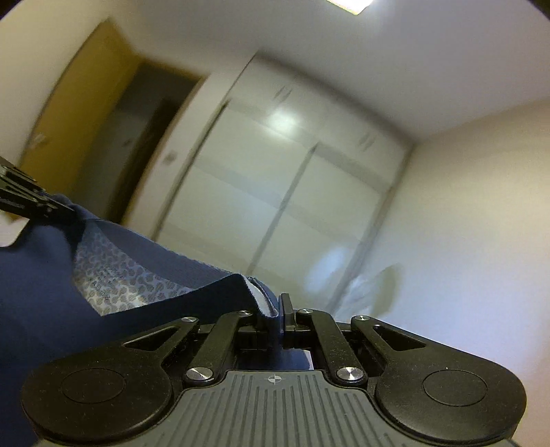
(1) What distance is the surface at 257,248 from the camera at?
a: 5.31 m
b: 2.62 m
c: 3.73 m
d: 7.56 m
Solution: b
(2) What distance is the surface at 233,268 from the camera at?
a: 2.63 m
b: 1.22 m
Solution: a
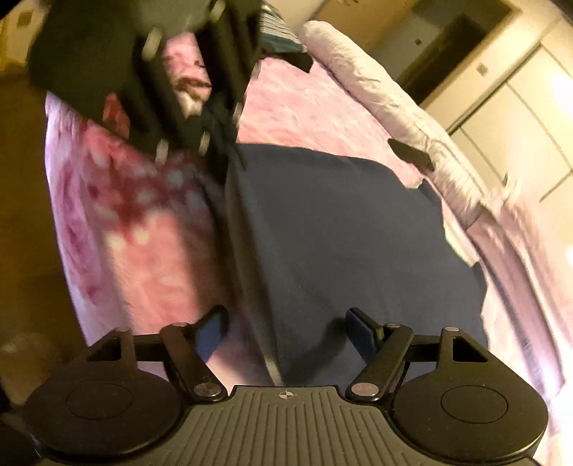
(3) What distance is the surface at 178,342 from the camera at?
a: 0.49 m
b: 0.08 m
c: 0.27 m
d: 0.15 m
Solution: b
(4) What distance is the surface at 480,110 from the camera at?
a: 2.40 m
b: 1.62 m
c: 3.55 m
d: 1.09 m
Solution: b
